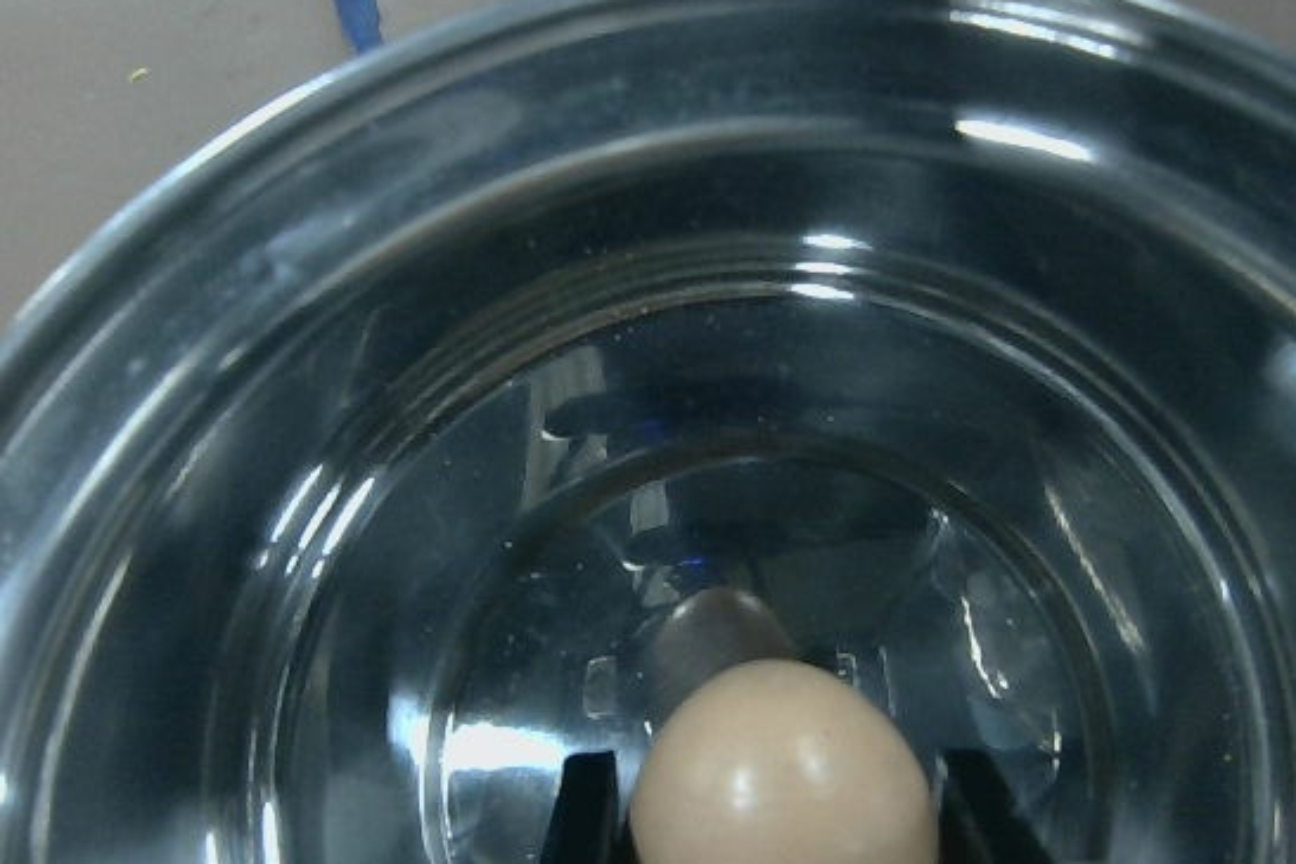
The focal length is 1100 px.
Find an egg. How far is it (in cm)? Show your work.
Position in the image: (785, 839)
Edge pixels: (631, 826), (934, 826)
Size in the image = 934 − 631 = 303 px
Actual size ≈ 3.9 cm
Depth = focal length × actual size ÷ size in the image = 1100 × 3.9 ÷ 303 = 14.2 cm
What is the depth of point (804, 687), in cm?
14.5
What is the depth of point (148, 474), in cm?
14.2
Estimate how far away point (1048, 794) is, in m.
0.217
